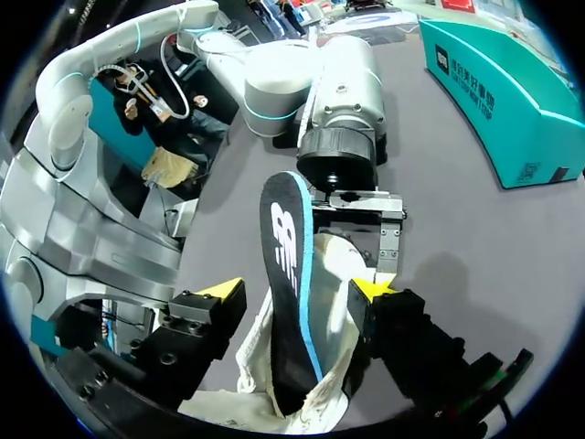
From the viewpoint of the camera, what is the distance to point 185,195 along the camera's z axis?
5.482ft

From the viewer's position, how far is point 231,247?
1.073ft

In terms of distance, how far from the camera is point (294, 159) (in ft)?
1.158

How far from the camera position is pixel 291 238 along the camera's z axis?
0.115m

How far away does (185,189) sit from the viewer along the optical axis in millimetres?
1706

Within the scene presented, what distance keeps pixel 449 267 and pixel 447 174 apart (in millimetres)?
127

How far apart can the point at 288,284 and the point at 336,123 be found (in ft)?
0.572

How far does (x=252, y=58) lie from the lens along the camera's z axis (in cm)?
21.2

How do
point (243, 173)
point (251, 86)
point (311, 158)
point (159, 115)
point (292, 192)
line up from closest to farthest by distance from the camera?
point (292, 192) < point (311, 158) < point (251, 86) < point (243, 173) < point (159, 115)

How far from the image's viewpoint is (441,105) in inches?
9.83

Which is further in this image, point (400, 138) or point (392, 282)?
point (400, 138)

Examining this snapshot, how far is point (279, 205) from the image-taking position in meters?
0.123

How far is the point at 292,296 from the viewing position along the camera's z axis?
0.118m

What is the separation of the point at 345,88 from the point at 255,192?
245 millimetres

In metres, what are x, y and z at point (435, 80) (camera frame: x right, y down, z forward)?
(0.316, -0.295, 0.279)

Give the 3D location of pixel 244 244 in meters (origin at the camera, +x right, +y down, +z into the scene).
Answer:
(-0.088, 0.057, 0.316)

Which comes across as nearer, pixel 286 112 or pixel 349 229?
pixel 349 229

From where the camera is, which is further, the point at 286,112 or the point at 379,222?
the point at 286,112

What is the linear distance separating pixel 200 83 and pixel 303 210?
1.984 m

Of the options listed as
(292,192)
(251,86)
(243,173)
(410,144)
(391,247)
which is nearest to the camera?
(292,192)

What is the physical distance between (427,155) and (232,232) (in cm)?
35.2

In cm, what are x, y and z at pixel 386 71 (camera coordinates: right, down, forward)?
(23.0, -35.6, 36.4)

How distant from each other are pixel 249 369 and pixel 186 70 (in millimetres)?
2217
